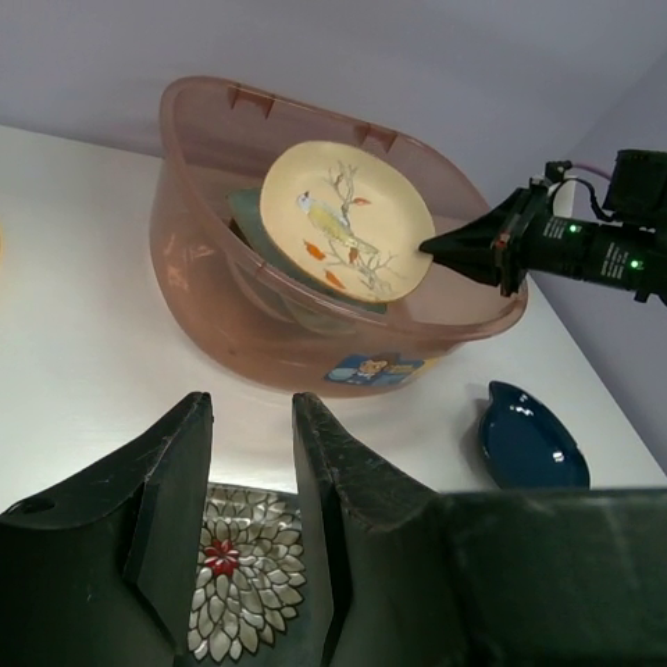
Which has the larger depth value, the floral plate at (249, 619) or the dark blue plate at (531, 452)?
The dark blue plate is more distant.
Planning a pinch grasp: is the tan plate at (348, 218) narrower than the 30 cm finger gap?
Yes
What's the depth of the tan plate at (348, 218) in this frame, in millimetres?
About 580 mm.
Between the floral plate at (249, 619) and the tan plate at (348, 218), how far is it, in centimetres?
Around 39.3 cm.
